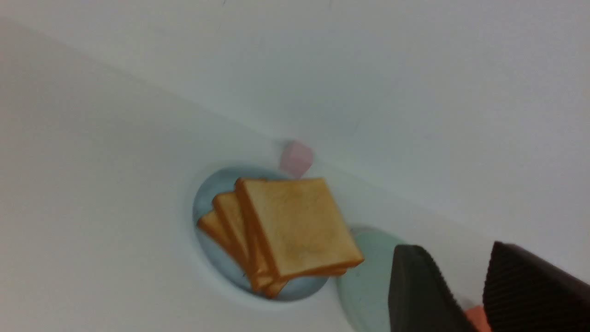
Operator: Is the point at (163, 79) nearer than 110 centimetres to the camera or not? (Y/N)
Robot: Y
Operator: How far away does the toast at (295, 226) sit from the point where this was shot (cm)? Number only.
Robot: 46.3
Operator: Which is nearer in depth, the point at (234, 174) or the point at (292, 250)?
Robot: point at (292, 250)
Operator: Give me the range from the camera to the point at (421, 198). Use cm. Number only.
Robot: 72.9
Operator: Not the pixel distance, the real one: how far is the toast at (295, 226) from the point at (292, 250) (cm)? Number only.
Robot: 3.2
